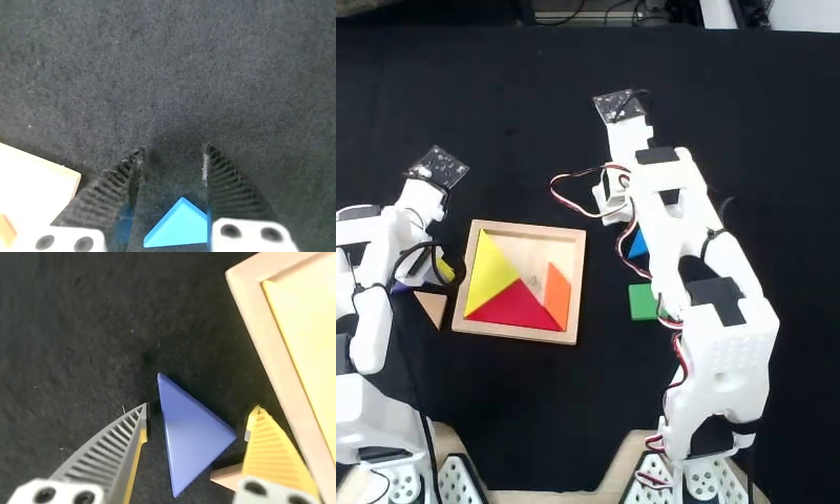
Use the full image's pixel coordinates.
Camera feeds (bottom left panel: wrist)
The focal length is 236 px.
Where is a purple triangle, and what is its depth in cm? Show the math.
Location: (186, 433)
Endpoints: (165, 435), (230, 426)
Apparent span = √((230 − 165)² + (435 − 426)²) = 66 px
Physical span ≈ 3.4 cm
Depth = focal length × physical span / apparent span = 236 × 3.4 / 66 = 12.2 cm
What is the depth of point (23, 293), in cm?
13.1
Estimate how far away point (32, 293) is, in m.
0.13
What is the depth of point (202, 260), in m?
0.11
